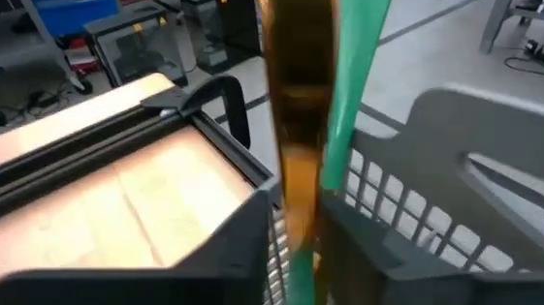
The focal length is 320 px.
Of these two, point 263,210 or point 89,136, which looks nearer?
point 263,210

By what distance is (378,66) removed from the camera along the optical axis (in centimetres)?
216.7

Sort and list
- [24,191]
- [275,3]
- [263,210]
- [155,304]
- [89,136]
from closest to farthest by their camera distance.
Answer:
[155,304]
[275,3]
[263,210]
[24,191]
[89,136]

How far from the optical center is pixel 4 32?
2.202 meters

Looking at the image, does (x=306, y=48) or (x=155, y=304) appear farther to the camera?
(x=306, y=48)

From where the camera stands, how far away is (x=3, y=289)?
33 mm

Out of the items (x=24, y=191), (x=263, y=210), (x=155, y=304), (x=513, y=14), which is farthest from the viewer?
(x=513, y=14)

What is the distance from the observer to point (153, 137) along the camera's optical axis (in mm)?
415

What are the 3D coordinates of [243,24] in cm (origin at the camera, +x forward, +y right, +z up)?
(227.4, -20.6, 93.8)

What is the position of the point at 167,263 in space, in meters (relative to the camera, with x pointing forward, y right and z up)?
(0.286, -0.096, -0.102)

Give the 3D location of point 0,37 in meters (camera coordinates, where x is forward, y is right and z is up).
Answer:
(2.121, -1.912, 0.813)

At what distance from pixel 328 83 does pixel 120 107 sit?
48.1 cm

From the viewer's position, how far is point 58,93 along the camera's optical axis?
224.7cm

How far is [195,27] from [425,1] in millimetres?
2220

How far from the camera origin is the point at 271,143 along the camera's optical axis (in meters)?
1.679

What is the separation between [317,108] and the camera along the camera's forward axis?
7.6 cm

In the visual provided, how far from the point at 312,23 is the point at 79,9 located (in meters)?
2.730

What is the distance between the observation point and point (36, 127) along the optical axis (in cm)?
46.7

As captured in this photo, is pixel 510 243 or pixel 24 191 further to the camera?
pixel 24 191

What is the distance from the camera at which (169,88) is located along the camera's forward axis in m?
0.475

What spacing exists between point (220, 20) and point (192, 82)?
475mm

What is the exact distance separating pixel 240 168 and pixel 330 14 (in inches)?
12.01

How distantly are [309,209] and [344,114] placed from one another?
0.059m
